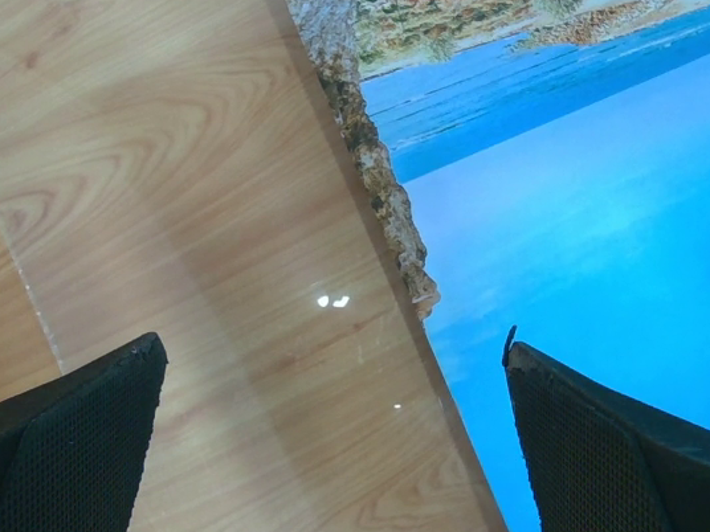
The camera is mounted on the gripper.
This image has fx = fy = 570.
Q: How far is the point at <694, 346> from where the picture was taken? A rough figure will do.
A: The camera is 26 cm from the point at <694, 346>.
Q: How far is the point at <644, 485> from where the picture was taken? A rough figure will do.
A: The camera is 8 cm from the point at <644, 485>.
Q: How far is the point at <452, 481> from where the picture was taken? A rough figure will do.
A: The camera is 27 cm from the point at <452, 481>.
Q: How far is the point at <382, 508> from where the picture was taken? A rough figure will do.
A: The camera is 27 cm from the point at <382, 508>.
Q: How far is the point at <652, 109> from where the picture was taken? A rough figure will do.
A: The camera is 27 cm from the point at <652, 109>.
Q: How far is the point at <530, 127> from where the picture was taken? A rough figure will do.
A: The camera is 26 cm from the point at <530, 127>.
